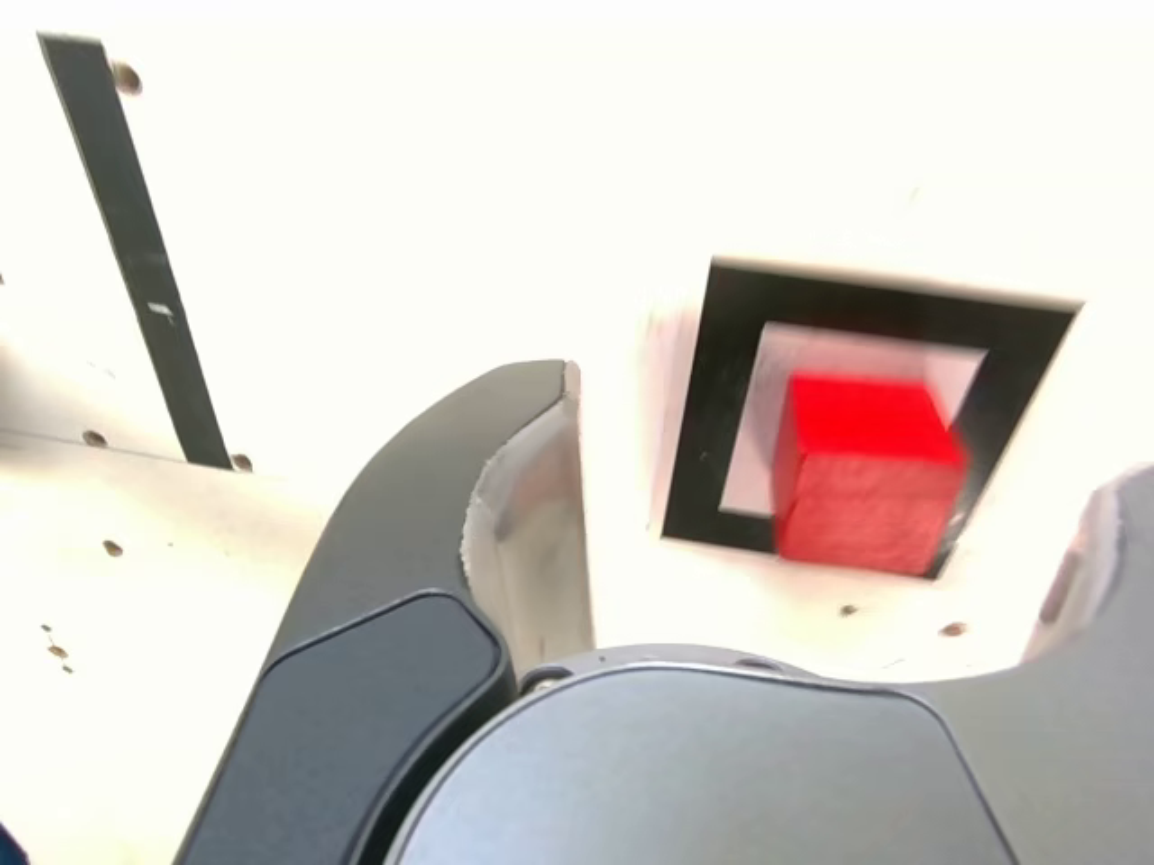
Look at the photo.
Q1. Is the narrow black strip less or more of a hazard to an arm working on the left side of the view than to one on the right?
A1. more

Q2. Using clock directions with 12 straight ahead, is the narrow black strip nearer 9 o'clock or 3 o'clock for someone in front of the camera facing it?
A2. 3 o'clock

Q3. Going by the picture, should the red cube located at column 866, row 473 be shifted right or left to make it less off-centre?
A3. left

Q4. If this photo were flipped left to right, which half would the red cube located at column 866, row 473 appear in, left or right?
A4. left

